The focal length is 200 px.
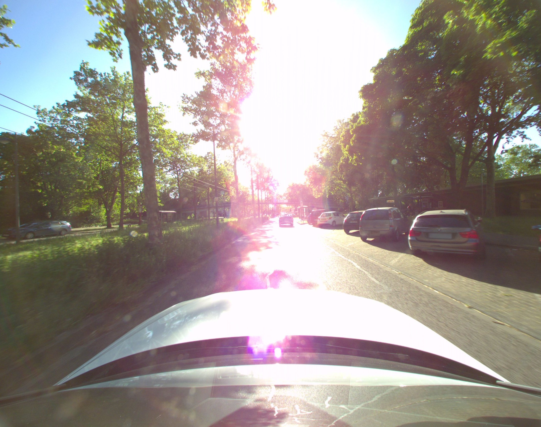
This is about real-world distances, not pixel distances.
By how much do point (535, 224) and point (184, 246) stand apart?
856 centimetres

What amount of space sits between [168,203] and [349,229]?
7414 centimetres

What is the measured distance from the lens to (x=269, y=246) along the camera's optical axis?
945 centimetres

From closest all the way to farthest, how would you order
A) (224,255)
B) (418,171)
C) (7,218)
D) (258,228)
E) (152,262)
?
(152,262) < (224,255) < (258,228) < (418,171) < (7,218)

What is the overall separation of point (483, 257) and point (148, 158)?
32.1 feet

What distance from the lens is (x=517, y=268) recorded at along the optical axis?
478 centimetres

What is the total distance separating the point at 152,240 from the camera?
5742 mm

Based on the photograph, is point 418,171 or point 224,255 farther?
point 418,171

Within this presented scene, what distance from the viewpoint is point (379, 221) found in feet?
31.0

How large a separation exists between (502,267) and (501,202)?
2598 centimetres

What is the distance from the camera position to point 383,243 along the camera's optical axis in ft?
29.6

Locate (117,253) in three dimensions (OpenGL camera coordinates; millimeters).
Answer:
(-3677, -944, -4746)

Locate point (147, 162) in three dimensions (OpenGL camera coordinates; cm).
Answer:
(-353, 136, -565)

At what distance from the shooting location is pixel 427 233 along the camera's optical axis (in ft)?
19.5

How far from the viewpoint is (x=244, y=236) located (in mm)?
13904

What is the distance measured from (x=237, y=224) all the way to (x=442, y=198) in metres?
30.7

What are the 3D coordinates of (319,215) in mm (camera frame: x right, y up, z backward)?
(5048, -387, -22753)

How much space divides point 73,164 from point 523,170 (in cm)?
10789

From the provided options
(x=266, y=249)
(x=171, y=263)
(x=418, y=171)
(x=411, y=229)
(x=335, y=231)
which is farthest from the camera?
(x=418, y=171)

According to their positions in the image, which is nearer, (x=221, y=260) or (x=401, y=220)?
(x=221, y=260)

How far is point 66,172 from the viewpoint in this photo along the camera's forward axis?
24.0m

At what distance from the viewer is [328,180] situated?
3766 cm

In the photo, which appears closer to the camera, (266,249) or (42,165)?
(266,249)
